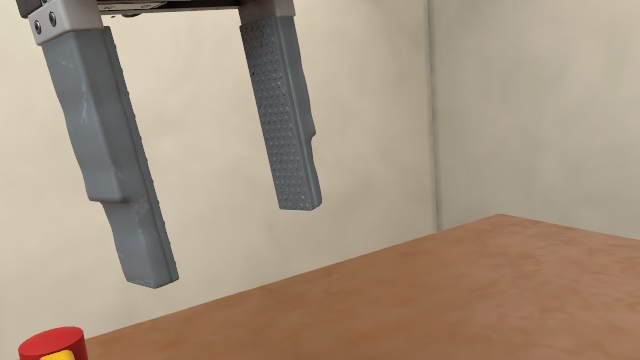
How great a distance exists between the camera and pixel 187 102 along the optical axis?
1905 mm

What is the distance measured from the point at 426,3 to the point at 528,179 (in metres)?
1.027

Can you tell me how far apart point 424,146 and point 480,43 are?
0.590m

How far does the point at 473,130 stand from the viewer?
2.392 m

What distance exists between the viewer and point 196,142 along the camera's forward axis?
194.1 cm

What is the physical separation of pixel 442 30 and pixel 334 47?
0.604 meters

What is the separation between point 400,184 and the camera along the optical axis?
2.537 meters

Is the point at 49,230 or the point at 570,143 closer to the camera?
the point at 49,230

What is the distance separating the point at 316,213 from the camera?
2.279m

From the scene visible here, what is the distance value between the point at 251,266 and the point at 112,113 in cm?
200.7

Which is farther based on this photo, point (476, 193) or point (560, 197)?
point (476, 193)

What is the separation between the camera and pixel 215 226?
2.020 m

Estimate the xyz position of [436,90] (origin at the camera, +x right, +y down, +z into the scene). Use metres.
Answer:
(0.605, -0.465, 2.552)

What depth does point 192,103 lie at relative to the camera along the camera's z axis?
1916 millimetres

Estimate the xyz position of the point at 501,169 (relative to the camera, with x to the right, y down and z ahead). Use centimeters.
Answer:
(84.6, -4.9, 229.1)

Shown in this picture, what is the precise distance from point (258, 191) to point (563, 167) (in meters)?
1.276

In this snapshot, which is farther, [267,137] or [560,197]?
[560,197]

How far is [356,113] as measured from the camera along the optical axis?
234.1 centimetres

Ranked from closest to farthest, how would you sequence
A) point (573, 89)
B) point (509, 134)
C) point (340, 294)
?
point (340, 294), point (573, 89), point (509, 134)

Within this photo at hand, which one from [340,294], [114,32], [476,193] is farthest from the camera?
[476,193]

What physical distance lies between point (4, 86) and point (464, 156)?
77.22 inches

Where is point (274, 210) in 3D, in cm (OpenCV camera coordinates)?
(-20.0, 13.4, 215.9)

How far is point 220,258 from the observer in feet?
6.714
